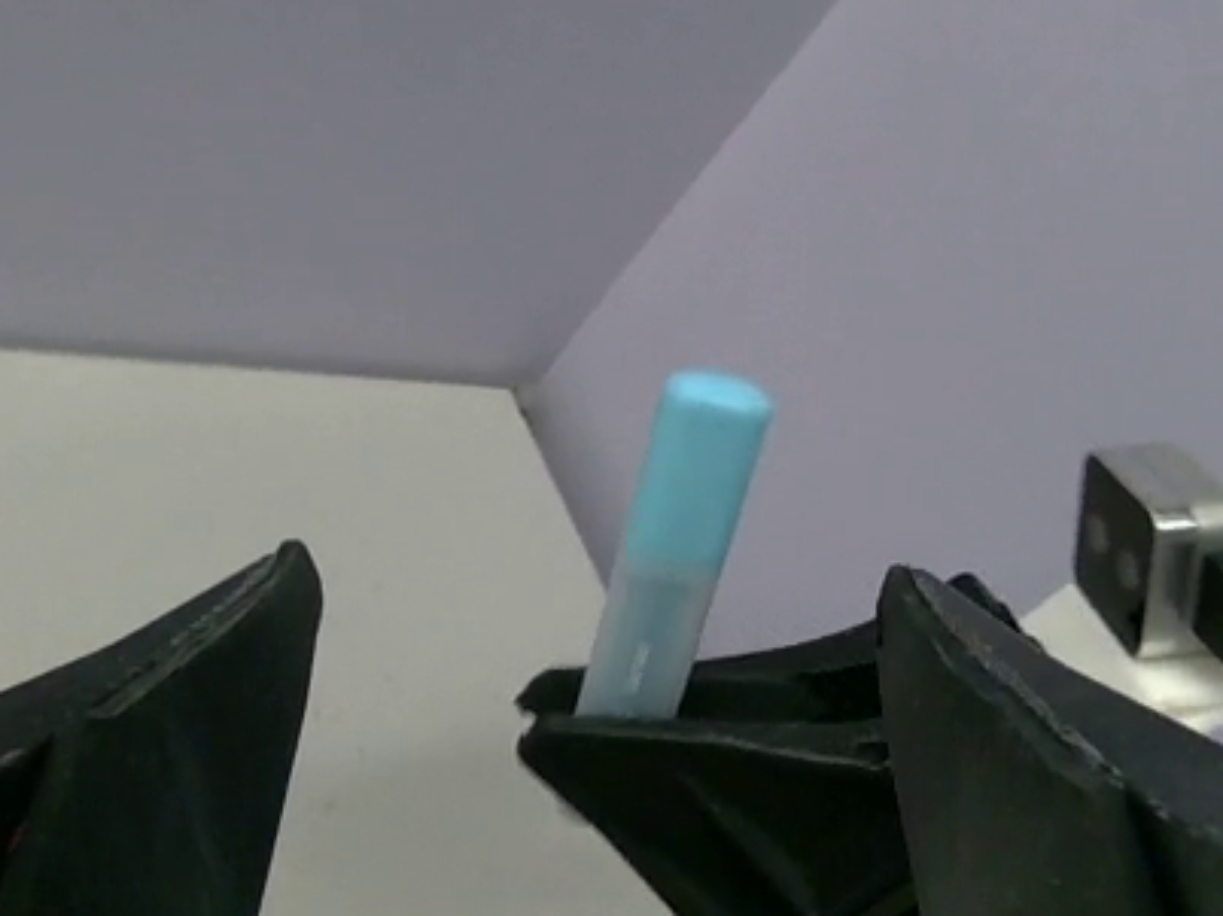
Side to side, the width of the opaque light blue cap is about 2.2 centimeters.
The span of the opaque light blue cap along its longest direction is 4.4 centimeters.
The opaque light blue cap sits 24.7 centimeters from the camera.
